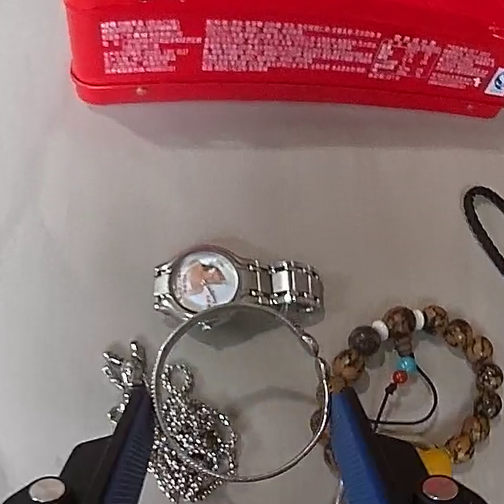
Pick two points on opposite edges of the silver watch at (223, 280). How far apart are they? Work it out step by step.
Physical size: about 6.2 cm
Opposite edges: (153, 284), (319, 276)
Apparent size = sqrt((319 - 153)^2 + (284 - 276)^2) = 166 px
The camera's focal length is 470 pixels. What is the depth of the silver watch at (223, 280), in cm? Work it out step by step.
Depth = focal length * physical size / apparent size = 470 * 6.2 / 166 = 17.6 cm
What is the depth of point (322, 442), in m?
0.153
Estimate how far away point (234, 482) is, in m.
0.143
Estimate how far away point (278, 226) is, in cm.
19.0
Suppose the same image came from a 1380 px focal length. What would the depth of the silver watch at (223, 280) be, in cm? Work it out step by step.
Depth = focal length * physical size / apparent size = 1380 * 6.2 / 166 = 51.5 cm
